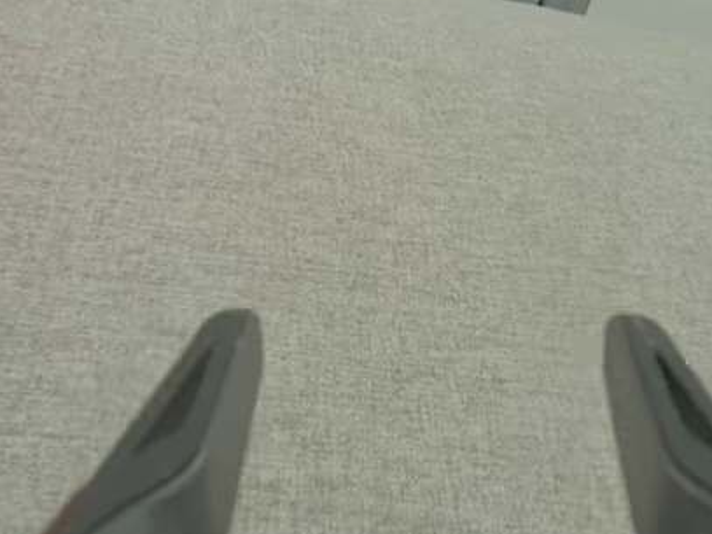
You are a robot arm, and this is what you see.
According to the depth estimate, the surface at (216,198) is 23cm from the camera.
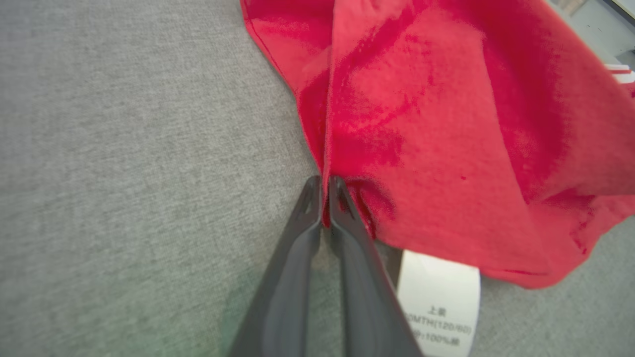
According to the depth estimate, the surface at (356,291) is 6cm from the camera.
